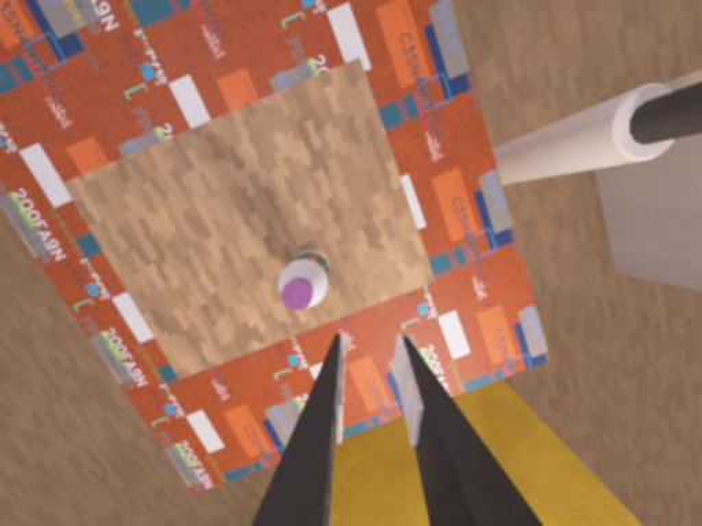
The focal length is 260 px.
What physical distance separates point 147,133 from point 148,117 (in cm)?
2.0

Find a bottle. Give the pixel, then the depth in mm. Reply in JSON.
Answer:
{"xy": [300, 286], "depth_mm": 248}

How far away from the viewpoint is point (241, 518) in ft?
4.677

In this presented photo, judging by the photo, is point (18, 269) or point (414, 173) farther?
point (18, 269)

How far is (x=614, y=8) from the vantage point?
1.013 metres

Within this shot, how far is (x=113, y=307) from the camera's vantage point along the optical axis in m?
0.369

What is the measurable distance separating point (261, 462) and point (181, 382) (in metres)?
0.185

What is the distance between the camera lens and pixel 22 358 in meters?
1.205

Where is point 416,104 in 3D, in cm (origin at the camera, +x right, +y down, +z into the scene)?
(8.3, -20.2, 33.2)

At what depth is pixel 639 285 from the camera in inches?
48.84

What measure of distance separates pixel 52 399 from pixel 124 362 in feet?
4.880

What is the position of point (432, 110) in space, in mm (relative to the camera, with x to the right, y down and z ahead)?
(105, -196, 334)

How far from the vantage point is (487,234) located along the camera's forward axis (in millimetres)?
367

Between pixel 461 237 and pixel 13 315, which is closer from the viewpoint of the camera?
pixel 461 237

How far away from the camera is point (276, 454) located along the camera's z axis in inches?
16.76

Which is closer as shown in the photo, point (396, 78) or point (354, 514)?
point (396, 78)

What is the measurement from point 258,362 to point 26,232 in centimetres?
35.2

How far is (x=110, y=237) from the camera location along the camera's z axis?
0.350m
